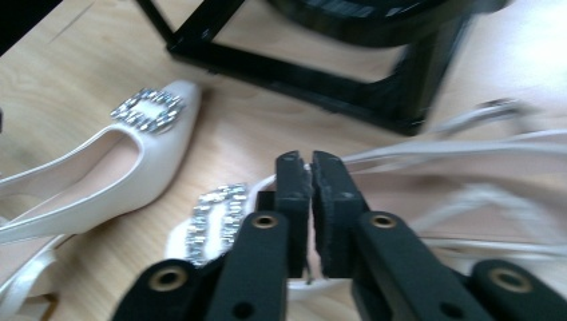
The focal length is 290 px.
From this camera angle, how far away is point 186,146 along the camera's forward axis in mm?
241

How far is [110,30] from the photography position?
377 mm

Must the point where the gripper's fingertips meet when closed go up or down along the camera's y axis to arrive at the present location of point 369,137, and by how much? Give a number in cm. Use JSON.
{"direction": "up", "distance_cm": 2.3}

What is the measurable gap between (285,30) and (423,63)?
0.560 feet

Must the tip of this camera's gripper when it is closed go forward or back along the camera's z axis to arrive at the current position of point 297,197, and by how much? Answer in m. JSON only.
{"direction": "back", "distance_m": 0.032}

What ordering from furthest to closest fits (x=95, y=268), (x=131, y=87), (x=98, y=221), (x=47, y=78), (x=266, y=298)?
(x=47, y=78), (x=131, y=87), (x=95, y=268), (x=98, y=221), (x=266, y=298)

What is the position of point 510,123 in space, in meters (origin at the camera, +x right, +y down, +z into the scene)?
(0.152, -0.024, 0.192)

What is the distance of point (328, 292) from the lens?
0.174 metres

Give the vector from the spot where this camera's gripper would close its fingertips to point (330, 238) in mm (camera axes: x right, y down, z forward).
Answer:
(4, 15, -34)

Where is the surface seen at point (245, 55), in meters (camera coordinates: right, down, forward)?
(-0.035, -0.097, 0.270)

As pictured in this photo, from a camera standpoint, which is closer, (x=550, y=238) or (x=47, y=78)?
(x=550, y=238)

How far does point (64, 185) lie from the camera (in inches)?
9.17

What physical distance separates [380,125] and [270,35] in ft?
0.500

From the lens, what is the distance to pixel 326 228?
78 mm

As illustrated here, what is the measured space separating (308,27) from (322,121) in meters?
0.096

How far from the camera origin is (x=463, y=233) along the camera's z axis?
0.553ft

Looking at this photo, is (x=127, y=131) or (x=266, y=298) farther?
(x=127, y=131)

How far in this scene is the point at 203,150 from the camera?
247mm

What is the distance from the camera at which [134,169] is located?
202 mm

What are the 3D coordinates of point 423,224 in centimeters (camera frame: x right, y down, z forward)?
(8.5, 3.9, 17.5)

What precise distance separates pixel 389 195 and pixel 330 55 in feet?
0.457

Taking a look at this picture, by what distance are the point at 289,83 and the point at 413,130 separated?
10.4cm

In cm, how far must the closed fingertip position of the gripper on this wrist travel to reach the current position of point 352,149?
11.0

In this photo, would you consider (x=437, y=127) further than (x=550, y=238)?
Yes

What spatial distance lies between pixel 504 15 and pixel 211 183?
27.2cm

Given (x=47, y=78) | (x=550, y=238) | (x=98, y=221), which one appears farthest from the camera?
(x=47, y=78)

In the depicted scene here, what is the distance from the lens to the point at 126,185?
20.0 cm
